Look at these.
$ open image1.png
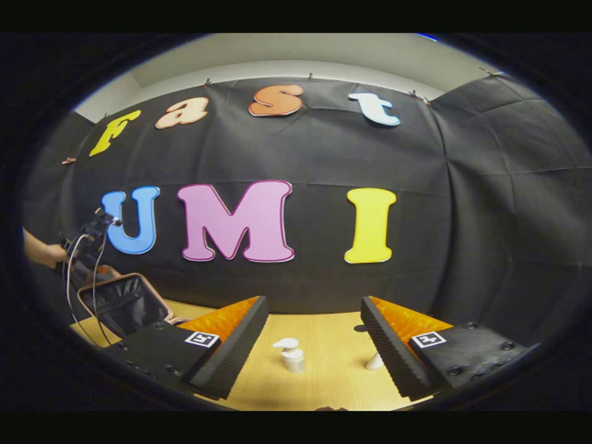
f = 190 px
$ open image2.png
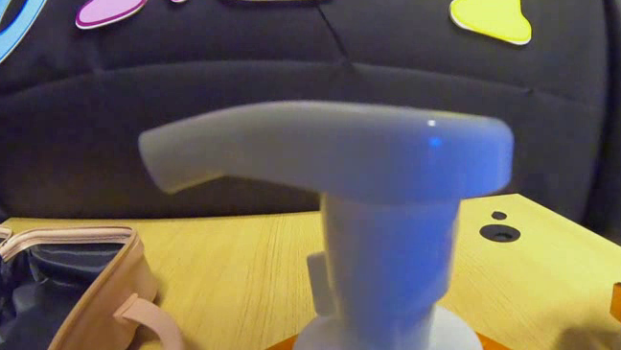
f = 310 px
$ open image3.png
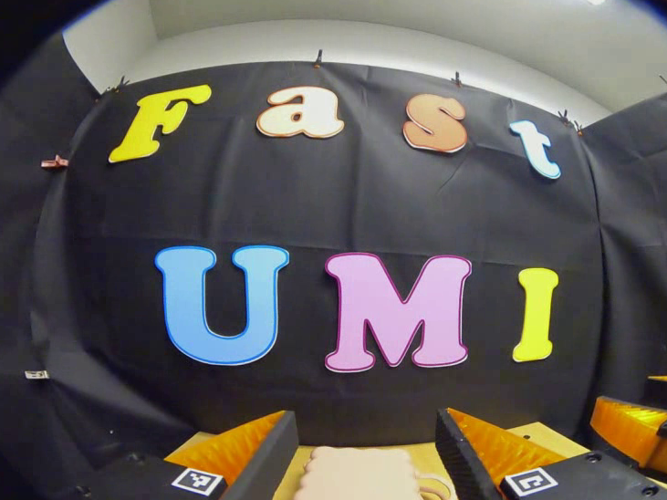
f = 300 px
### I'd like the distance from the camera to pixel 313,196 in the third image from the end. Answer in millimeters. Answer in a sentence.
Its depth is about 547mm.

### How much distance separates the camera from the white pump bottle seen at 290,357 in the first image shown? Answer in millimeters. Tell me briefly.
290mm from the camera.

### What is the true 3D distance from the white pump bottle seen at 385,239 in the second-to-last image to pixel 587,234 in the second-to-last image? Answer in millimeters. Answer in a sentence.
I get 457mm.

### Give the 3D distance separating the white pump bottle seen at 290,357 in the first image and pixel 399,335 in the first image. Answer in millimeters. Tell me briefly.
Looks like 345mm.

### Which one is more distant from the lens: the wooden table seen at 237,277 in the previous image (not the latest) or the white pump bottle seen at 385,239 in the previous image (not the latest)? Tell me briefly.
Looks like the wooden table.

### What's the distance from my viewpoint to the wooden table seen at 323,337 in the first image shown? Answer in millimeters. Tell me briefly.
Roughly 484mm.

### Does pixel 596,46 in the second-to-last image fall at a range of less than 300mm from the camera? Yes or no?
no

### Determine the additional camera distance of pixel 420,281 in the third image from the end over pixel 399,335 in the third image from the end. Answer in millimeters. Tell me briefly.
About 500mm.

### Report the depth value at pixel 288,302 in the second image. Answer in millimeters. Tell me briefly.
About 263mm from the camera.

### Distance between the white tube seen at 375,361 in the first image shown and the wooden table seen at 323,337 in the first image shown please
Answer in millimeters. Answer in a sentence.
They're about 224mm apart.

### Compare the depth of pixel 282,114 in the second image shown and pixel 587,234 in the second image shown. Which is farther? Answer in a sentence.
Pixel 587,234 in the second image shown is further away.

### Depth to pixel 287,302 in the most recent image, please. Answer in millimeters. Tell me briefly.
About 715mm.

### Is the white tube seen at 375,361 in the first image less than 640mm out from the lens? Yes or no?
yes

